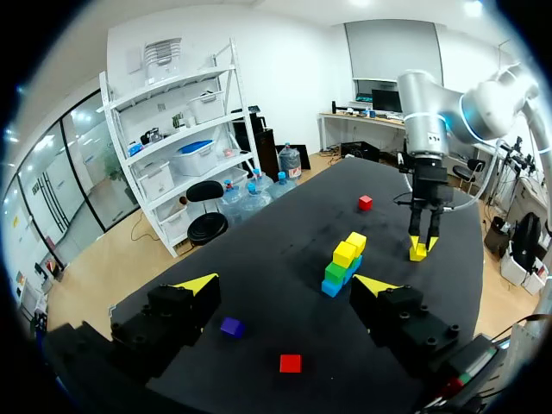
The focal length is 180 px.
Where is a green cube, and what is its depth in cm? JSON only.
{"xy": [336, 272], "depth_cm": 29.1}
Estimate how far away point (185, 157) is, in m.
1.267
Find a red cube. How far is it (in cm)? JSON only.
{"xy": [290, 362], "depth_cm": 19.9}
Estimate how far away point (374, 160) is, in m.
2.557
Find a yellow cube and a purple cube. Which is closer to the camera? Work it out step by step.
Yellow cube: at (343, 254), depth ~ 28.4 cm
Purple cube: at (233, 327), depth ~ 25.5 cm
Depths: 25.5 < 28.4
Answer: purple cube
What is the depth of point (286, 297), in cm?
32.5
